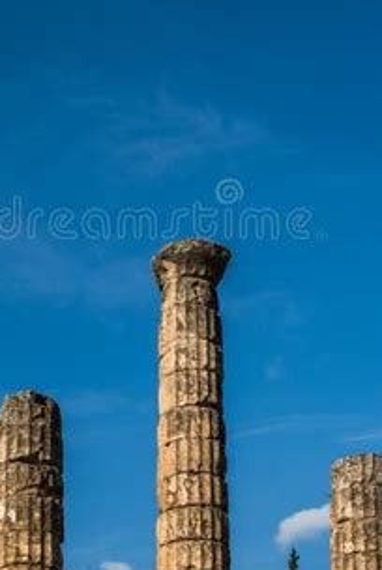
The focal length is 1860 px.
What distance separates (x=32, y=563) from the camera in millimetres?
22754

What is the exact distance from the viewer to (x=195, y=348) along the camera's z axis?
2393 cm

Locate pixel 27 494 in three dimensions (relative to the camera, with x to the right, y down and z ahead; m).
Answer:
(-2.02, 2.59, 23.05)

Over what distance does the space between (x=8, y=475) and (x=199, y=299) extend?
3.37m

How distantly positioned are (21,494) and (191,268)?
369 cm

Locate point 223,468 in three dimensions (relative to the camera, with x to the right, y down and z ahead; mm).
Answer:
(413, 2319, 23657)

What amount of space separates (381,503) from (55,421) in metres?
4.34

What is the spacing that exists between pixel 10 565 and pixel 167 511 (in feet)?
7.03

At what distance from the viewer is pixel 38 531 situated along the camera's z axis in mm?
22928

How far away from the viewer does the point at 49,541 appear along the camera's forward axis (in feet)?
75.5

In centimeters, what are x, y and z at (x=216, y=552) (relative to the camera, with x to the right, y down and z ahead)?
(31, 332, 2323)

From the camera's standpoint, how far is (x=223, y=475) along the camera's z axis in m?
23.6

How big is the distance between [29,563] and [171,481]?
2107 millimetres

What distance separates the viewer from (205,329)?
24.1m

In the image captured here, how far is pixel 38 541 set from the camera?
2289 cm

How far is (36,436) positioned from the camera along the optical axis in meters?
23.3

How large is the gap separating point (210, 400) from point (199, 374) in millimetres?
362

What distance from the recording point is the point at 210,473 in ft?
77.0
